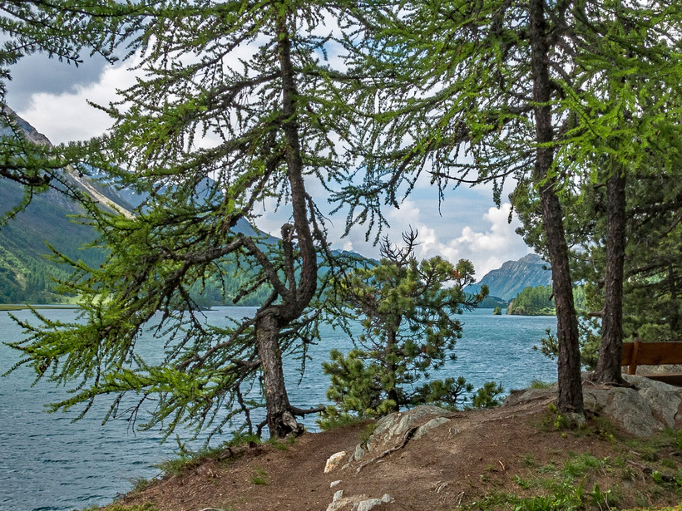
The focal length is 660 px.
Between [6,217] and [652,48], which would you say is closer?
[6,217]

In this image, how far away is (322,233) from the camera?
12.3 meters

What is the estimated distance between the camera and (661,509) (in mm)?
5056

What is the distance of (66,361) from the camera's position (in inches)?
448

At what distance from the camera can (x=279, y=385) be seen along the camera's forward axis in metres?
11.8

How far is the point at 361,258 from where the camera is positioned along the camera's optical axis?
44.3 feet

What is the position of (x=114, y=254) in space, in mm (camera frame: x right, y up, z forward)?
(-3462, 32, 11312)

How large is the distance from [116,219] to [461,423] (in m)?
5.43

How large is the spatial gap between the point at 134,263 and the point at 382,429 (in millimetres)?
4706

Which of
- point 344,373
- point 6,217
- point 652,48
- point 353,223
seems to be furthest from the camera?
point 344,373

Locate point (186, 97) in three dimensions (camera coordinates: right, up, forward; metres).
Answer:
(-2.43, 2.62, 11.50)

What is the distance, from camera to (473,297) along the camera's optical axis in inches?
567

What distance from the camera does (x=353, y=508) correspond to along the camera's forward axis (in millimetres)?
7978

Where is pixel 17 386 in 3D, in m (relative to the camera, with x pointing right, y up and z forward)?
(-16.85, -6.97, 39.41)

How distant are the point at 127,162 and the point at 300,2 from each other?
3.74 metres

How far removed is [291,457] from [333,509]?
7.56 feet

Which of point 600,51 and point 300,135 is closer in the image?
point 600,51

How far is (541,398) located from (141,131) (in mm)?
7615

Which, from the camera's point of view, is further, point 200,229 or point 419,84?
point 200,229

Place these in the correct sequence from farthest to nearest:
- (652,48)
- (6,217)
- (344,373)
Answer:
1. (344,373)
2. (652,48)
3. (6,217)

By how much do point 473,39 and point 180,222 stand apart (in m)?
5.78

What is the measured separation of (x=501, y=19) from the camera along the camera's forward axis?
8.48m

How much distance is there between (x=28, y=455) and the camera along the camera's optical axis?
2282cm
